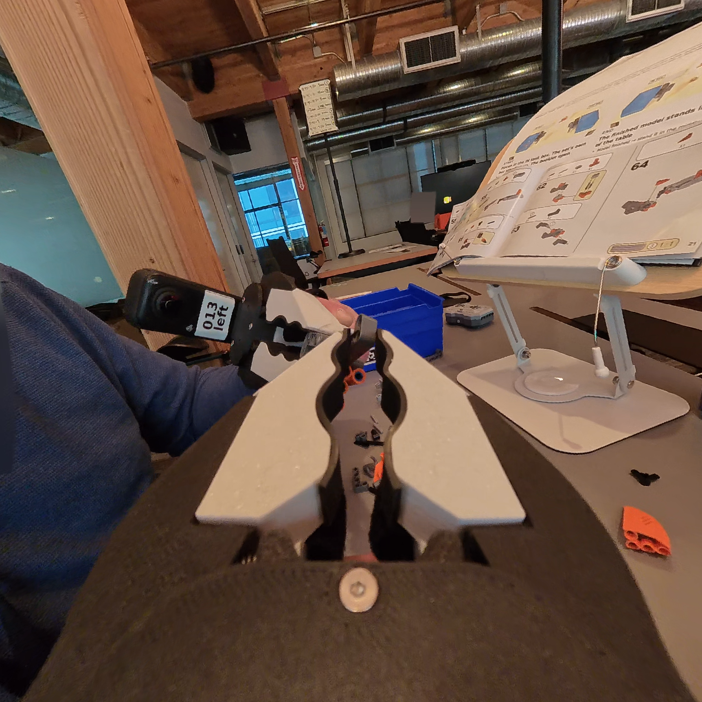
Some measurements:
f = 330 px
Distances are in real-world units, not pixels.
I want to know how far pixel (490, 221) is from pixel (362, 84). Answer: ~480.3 cm
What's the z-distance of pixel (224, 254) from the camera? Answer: ~498.8 cm
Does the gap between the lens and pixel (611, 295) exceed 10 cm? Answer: Yes
